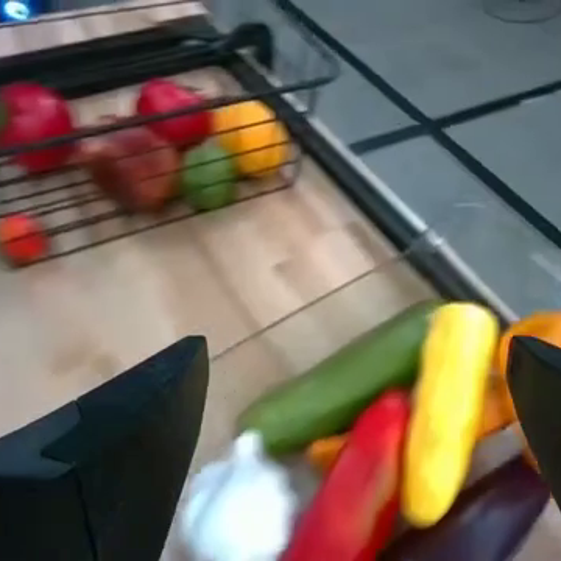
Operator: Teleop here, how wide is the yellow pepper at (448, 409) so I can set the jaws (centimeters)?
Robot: I'd say 3.7 centimeters.
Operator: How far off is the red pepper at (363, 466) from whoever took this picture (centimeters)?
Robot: The camera is 25.8 centimeters from the red pepper at (363, 466).
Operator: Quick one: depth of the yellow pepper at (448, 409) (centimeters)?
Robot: Around 26.3 centimeters.
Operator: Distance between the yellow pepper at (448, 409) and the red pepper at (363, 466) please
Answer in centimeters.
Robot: It's about 5.3 centimeters.
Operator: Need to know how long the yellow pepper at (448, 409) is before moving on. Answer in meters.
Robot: around 0.120 meters
